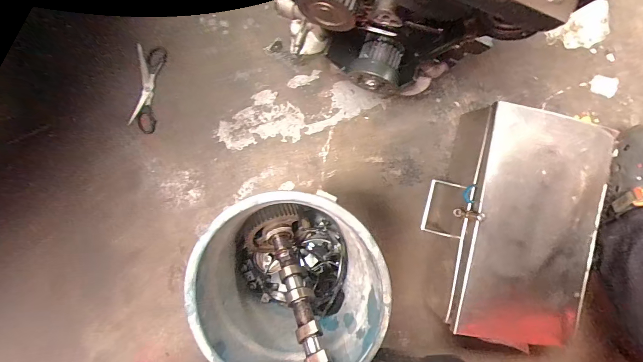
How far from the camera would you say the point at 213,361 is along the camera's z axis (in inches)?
16.67

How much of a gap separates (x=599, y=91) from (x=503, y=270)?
0.471 meters

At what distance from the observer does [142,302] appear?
2.131ft

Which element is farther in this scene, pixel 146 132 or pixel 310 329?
pixel 146 132

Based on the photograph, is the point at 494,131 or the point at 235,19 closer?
the point at 494,131

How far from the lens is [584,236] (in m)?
0.581

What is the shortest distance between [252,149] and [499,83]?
52.8 centimetres

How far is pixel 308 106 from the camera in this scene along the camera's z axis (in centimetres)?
66.1

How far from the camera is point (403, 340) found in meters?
0.655

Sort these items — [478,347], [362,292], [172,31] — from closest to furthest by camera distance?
[362,292]
[172,31]
[478,347]

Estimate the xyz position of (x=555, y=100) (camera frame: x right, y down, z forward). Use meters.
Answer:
(0.494, -0.171, 0.693)

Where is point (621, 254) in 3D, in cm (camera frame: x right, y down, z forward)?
(53.1, 13.0, 58.2)

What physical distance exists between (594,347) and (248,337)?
2.503ft

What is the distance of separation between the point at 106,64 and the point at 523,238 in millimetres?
863

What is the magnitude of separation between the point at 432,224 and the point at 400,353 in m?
0.261

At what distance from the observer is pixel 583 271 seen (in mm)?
589

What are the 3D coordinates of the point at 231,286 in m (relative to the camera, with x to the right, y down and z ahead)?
(-0.148, 0.174, 0.541)

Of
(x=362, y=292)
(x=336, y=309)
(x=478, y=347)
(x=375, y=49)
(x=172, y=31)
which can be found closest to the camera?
(x=375, y=49)

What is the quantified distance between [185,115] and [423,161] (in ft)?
1.608

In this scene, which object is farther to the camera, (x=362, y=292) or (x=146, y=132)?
(x=146, y=132)

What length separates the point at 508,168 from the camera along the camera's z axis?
55.1 centimetres

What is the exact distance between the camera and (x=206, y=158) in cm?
65.8

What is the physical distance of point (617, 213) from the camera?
0.626m
